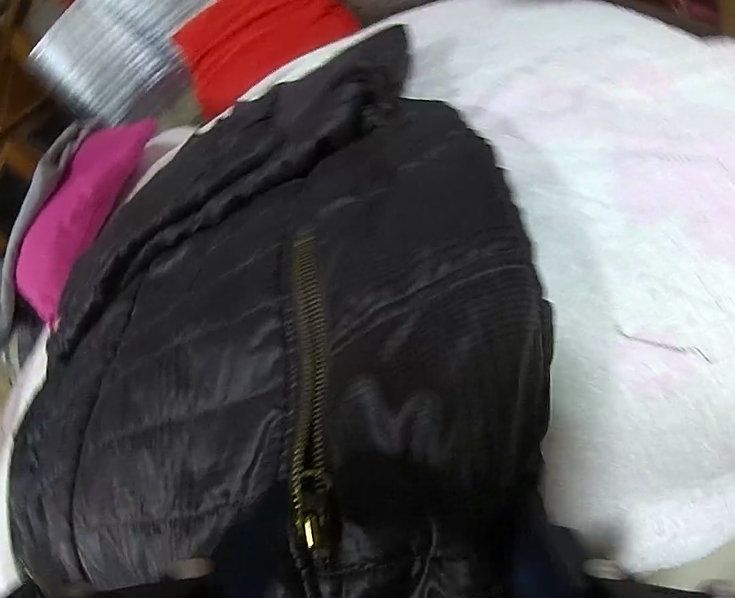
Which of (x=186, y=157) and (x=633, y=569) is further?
(x=186, y=157)

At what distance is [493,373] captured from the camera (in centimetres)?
11.8

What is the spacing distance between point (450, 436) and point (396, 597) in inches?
2.08

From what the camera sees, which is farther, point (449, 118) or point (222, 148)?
point (222, 148)

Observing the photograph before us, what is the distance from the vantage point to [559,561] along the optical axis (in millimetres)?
68

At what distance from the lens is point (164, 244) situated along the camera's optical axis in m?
0.306

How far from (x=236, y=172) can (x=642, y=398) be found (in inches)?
10.97

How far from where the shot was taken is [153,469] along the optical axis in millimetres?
166

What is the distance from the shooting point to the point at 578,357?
13.3cm

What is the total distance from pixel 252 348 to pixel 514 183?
0.472 ft

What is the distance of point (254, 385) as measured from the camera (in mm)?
166

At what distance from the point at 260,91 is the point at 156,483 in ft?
2.327

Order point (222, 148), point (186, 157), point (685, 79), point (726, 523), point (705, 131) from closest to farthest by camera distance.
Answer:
point (726, 523), point (705, 131), point (685, 79), point (222, 148), point (186, 157)

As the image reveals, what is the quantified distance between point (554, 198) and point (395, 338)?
3.96 inches

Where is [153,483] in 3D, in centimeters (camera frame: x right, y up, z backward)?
(-10.3, -8.1, -16.2)

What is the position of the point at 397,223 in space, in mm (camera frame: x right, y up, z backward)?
(12, 32, -174)

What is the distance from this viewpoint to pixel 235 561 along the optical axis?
0.244 ft

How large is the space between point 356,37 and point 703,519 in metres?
0.772

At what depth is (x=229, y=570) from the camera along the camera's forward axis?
70 millimetres

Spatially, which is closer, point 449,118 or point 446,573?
point 446,573

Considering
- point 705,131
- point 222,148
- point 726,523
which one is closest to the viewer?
point 726,523

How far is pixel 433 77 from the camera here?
319 millimetres

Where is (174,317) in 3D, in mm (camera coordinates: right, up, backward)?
(-111, -7, -223)
